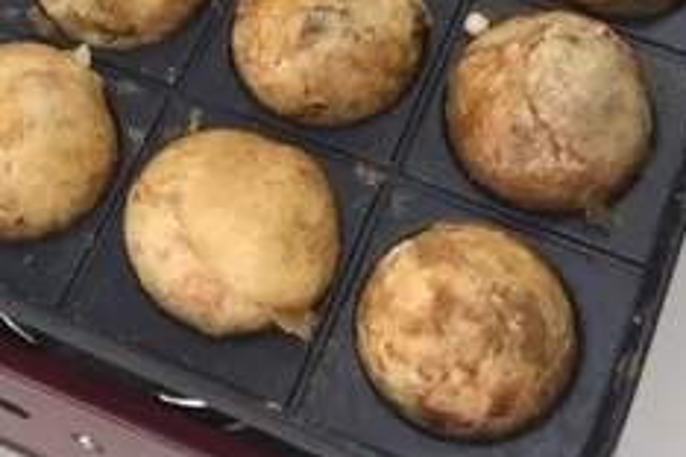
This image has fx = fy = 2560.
What would you say the width of the round takoyaki ball at pixel column 233, row 232 is? Answer in cm. About 4.1 cm across.
